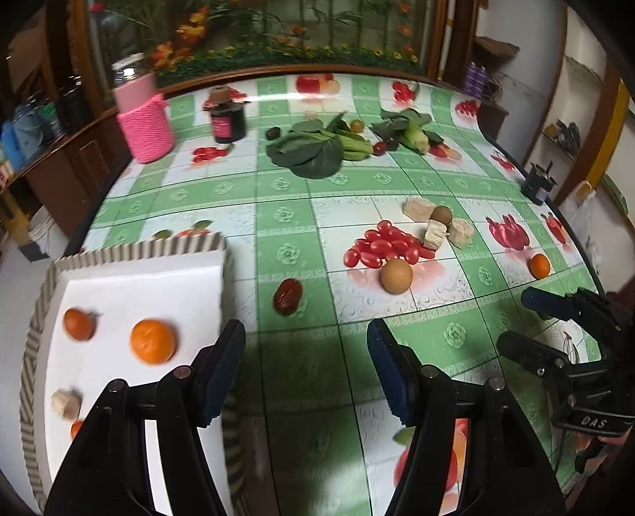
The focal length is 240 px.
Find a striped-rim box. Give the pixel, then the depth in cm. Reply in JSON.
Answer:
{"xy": [139, 248], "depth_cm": 17.4}

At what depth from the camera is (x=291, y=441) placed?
12.4cm

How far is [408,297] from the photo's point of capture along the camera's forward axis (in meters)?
0.189

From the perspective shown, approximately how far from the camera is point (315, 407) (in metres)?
0.139

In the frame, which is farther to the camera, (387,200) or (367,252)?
(387,200)

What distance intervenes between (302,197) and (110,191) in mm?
301

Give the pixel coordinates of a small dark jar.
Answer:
(538, 183)

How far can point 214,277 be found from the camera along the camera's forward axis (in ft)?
0.635

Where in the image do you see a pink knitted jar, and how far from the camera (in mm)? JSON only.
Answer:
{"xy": [147, 127], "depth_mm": 271}

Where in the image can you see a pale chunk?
(66, 403)

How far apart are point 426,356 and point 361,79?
506 millimetres

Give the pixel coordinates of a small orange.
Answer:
[540, 266]

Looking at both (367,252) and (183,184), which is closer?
(367,252)

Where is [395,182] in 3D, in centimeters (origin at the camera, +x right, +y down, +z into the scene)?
(11.2, -9.6, 28.0)

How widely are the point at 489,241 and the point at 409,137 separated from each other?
20.3cm

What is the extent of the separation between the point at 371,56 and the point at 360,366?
54.54 inches

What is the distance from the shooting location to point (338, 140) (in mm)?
271

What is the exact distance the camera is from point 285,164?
0.955ft

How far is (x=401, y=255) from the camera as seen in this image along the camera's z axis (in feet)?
0.700

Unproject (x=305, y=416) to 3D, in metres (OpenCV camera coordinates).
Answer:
(0.000, 0.101, 0.135)

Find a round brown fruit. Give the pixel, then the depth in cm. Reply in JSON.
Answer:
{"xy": [396, 276], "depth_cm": 17.7}

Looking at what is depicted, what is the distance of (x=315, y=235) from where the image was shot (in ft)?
0.743

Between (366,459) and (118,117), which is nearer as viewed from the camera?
(366,459)
